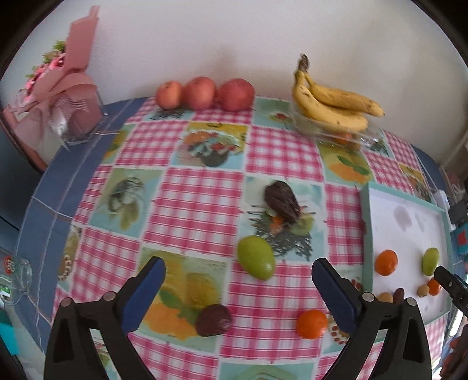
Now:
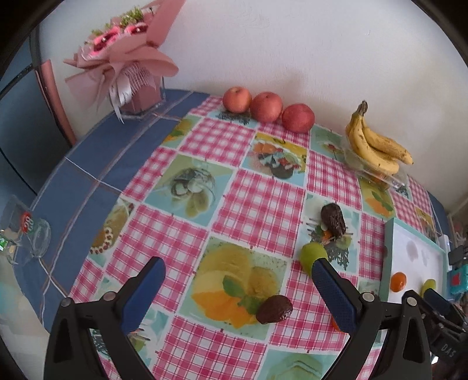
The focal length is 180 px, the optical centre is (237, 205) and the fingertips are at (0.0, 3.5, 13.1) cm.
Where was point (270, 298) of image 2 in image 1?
[206, 309]
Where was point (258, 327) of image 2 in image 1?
[204, 339]
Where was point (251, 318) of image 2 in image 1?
[194, 330]
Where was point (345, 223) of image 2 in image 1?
[299, 202]
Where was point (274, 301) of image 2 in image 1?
[210, 312]
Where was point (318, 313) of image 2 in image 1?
[276, 318]
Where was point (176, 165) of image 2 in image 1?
[112, 179]
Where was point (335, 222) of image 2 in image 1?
[280, 204]
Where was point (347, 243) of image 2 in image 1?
[307, 227]
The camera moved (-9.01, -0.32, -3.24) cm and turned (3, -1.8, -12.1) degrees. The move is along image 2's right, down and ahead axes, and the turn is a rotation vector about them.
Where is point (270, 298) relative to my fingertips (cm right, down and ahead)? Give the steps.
Match in image 1: (206, 309)
Lens distortion: too large to triangulate
Depth ≈ 18.7 cm
Right of the camera ≈ 3.9 cm
Down from the camera ≈ 10.8 cm
Offset = (right, down, depth) - fingertips = (3.9, 10.8, 18.7) - (0.0, 3.5, 13.1) = (3.9, 7.3, 5.6) cm
Between the fingers? no
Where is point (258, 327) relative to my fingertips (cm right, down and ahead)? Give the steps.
Match in image 1: (204, 339)
Lens distortion: too large to triangulate
Depth ≈ 18.5 cm
Right of the camera ≈ 2.7 cm
Down from the camera ≈ 15.0 cm
Offset = (right, down, depth) - fingertips = (2.7, 15.0, 18.5) - (0.0, 3.5, 13.1) = (2.7, 11.5, 5.4) cm
Between the fingers? no
